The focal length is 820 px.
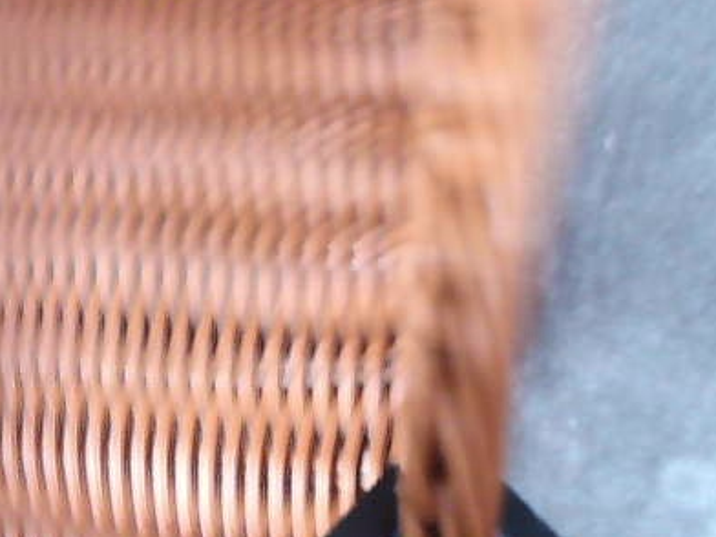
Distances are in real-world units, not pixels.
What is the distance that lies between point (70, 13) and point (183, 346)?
0.257ft

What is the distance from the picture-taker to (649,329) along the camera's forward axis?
152mm

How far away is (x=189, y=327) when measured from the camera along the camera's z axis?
0.175 m

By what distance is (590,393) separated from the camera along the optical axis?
155 mm

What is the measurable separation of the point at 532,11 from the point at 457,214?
0.030m

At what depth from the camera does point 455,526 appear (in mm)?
99

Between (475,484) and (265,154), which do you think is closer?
(475,484)

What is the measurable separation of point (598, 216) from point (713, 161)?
0.023 m

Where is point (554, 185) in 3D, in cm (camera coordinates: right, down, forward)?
(3.8, -1.6, 15.9)

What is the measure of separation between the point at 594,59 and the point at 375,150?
46 millimetres

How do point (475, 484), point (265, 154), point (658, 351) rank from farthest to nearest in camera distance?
point (265, 154)
point (658, 351)
point (475, 484)

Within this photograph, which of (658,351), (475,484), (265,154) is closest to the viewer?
(475,484)

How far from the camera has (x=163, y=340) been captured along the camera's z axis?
177 mm

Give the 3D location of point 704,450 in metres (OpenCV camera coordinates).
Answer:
(0.065, 0.034, 0.148)

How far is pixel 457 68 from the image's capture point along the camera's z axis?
0.106m

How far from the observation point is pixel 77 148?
0.189 meters

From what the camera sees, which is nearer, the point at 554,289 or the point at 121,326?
the point at 554,289

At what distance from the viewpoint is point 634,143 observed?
15.4cm

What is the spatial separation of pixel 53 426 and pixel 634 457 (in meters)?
0.122

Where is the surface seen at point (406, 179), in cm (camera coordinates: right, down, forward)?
(1.0, -1.7, 16.3)

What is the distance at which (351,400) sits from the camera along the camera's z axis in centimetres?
16.3

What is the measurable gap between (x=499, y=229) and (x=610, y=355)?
63 millimetres

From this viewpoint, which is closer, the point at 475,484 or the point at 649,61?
the point at 475,484
